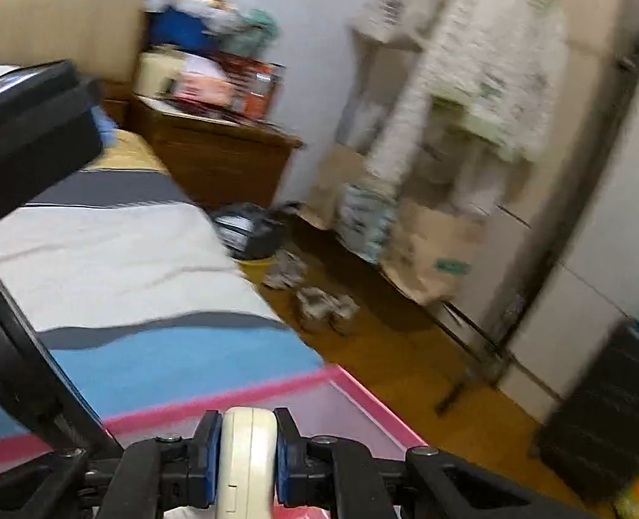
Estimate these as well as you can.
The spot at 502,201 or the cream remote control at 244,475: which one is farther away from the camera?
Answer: The spot at 502,201.
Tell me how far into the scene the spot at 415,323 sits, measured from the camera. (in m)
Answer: 1.75 meters.
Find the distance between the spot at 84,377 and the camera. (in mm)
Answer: 344 millimeters.
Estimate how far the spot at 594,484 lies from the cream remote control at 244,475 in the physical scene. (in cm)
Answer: 150 centimeters.
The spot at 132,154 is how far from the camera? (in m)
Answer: 0.89 meters.
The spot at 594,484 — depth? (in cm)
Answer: 114 centimeters.
